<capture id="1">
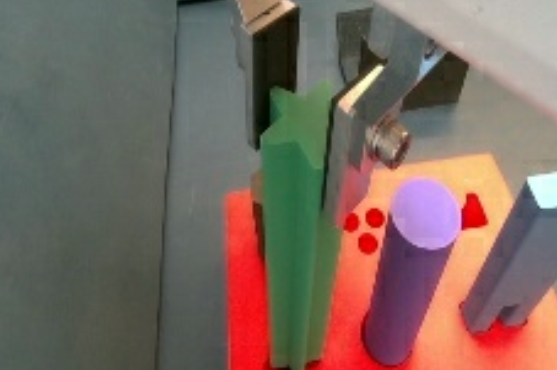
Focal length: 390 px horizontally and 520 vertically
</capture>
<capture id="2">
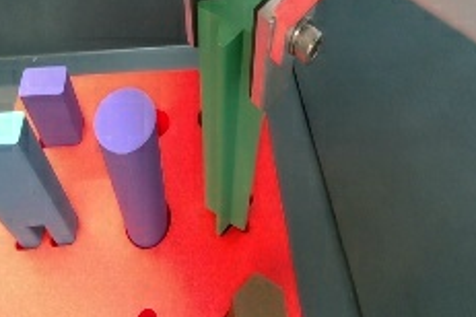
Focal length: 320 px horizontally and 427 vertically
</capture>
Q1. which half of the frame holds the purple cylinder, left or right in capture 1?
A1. right

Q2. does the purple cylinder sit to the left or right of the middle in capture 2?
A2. left

